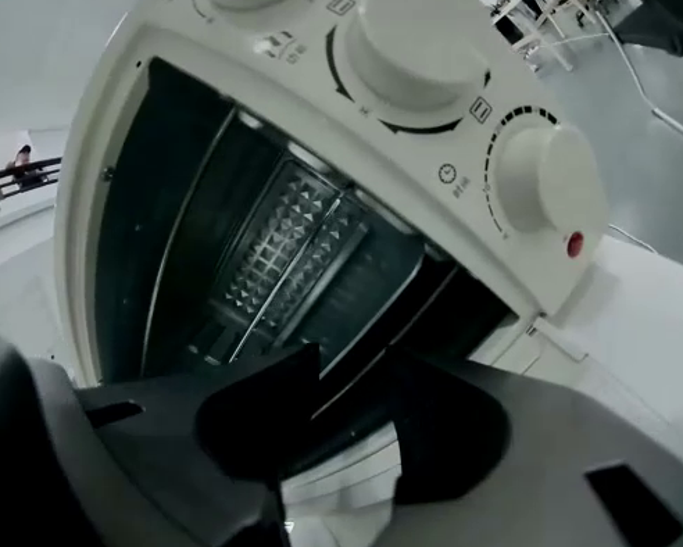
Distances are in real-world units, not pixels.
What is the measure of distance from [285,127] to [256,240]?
0.985 feet

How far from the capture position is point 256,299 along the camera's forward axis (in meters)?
0.371

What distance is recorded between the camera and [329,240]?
0.332 metres

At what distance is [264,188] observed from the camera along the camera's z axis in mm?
296

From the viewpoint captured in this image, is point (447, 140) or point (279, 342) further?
point (279, 342)

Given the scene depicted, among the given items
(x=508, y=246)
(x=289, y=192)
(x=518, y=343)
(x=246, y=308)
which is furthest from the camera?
(x=246, y=308)

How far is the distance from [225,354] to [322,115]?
374 millimetres

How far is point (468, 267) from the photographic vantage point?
7.7 cm

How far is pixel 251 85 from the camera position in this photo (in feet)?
0.157

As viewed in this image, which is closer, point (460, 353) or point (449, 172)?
point (449, 172)

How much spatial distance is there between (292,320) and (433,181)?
36.5 cm

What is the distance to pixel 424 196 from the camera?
2.46 inches

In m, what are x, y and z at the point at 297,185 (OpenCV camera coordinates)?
(-0.067, -0.133, 0.298)

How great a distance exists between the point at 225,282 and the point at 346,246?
0.227 meters

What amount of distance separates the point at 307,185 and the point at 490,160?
282 mm

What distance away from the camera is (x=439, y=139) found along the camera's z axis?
0.169 ft

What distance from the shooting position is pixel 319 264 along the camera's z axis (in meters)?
0.346

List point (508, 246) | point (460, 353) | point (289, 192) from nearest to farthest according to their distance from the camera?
point (508, 246), point (460, 353), point (289, 192)

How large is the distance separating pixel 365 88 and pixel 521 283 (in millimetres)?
98

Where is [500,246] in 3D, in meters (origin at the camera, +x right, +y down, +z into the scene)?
(0.059, -0.009, 0.066)

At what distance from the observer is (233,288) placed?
362 millimetres

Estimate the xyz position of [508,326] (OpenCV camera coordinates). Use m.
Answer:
(0.093, 0.032, 0.098)

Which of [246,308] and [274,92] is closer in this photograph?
[274,92]
